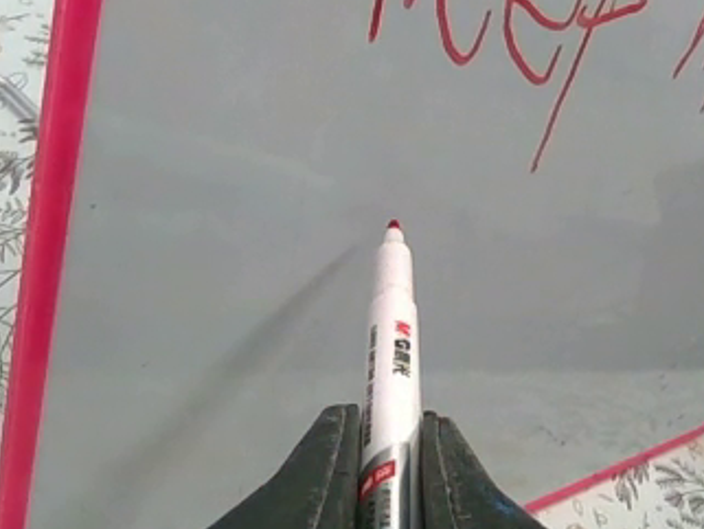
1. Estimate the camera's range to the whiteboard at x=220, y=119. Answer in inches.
roughly 7 inches
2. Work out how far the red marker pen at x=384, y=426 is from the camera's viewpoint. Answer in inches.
roughly 5 inches
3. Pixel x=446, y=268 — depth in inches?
roughly 9 inches
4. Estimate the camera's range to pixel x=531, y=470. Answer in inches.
roughly 14 inches
